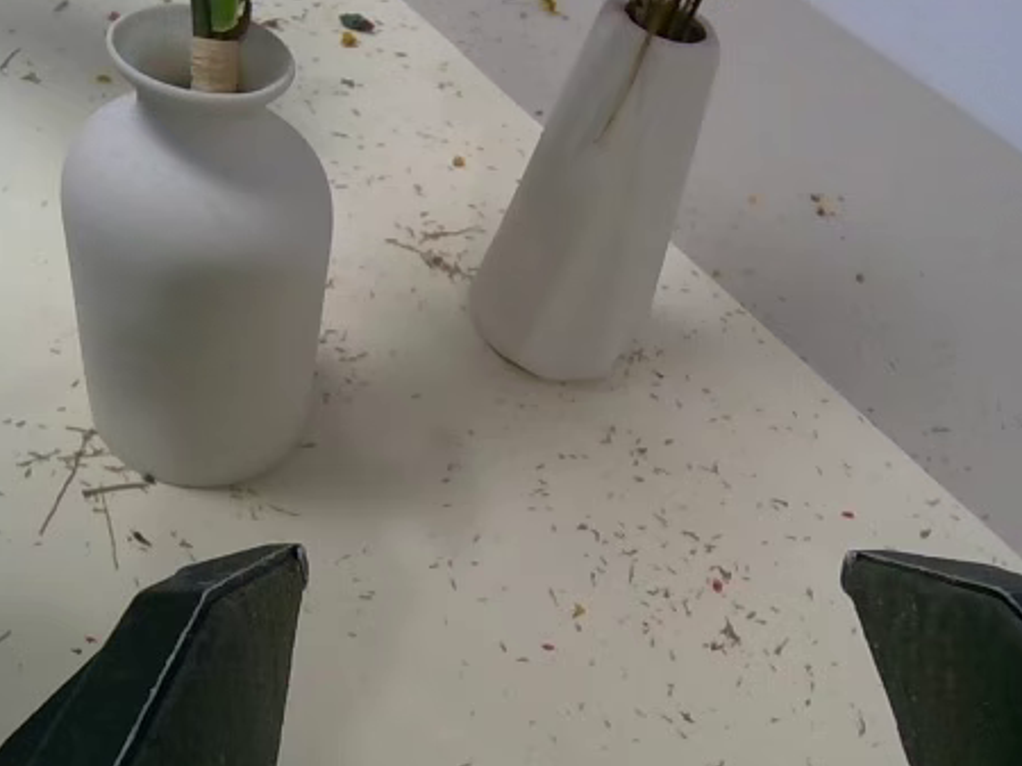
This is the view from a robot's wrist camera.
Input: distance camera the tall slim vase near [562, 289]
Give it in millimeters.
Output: Roughly 355 mm
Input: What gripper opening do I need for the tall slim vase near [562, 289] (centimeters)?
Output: Roughly 5.9 cm
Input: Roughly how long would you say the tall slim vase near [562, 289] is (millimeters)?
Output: Roughly 133 mm
